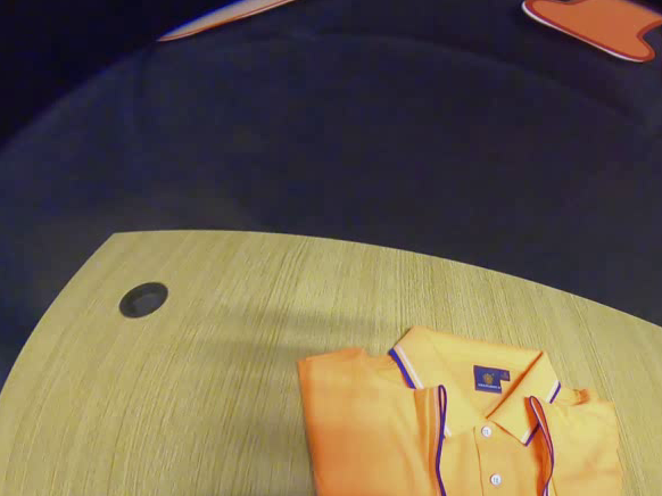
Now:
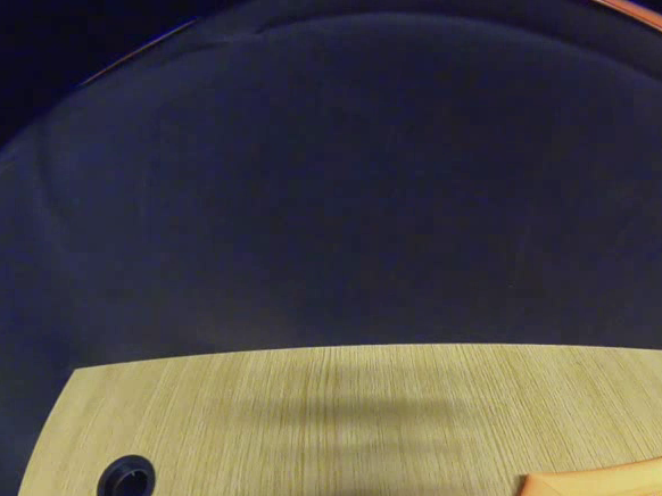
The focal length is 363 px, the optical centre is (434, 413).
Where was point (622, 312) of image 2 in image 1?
[529, 248]
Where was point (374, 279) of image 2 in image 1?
[349, 193]
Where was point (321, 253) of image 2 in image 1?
[319, 172]
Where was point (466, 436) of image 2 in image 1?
[382, 300]
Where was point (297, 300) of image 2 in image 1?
[295, 200]
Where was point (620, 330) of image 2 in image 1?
[527, 262]
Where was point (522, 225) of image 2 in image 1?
[454, 174]
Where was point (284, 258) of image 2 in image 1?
[295, 172]
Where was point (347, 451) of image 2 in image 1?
[300, 295]
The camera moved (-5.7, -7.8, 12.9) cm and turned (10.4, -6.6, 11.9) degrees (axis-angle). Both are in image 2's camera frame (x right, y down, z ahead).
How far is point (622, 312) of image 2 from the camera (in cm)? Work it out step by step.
Match in image 1: (529, 248)
Lens distortion: too large to triangulate
Depth ≈ 30.7 cm
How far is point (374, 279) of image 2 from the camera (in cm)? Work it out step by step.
Match in image 1: (349, 193)
Lens distortion: too large to triangulate
Depth ≈ 25.4 cm
